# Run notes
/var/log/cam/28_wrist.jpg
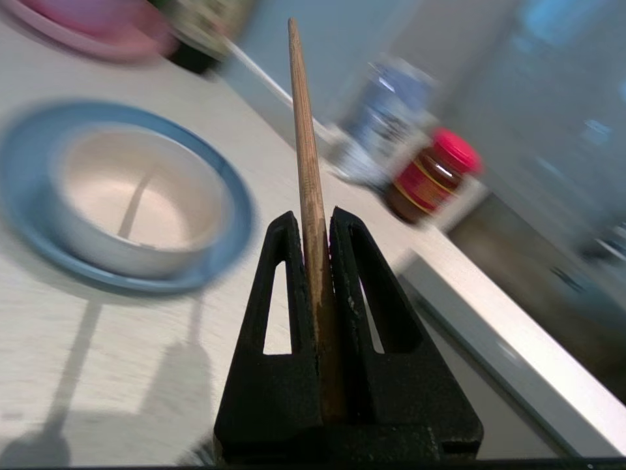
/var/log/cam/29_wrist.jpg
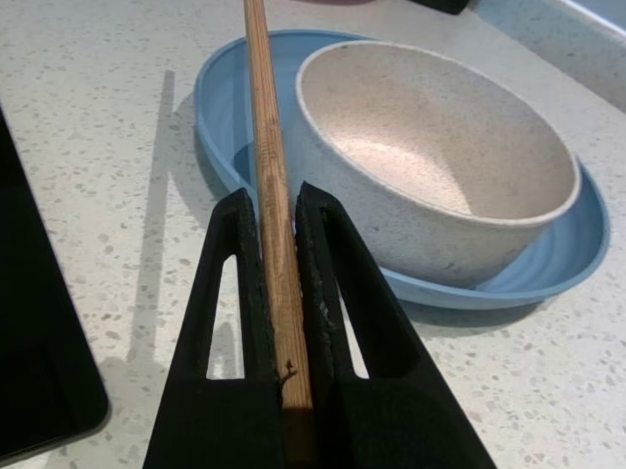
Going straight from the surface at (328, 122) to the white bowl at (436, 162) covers 5.9 centimetres.
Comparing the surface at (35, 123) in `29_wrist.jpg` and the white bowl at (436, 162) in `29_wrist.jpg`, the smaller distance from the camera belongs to the surface at (35, 123) in `29_wrist.jpg`.
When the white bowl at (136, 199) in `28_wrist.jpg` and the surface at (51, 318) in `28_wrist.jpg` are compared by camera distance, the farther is the white bowl at (136, 199) in `28_wrist.jpg`.
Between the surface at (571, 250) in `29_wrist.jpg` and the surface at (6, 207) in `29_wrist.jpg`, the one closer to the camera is the surface at (6, 207) in `29_wrist.jpg`.
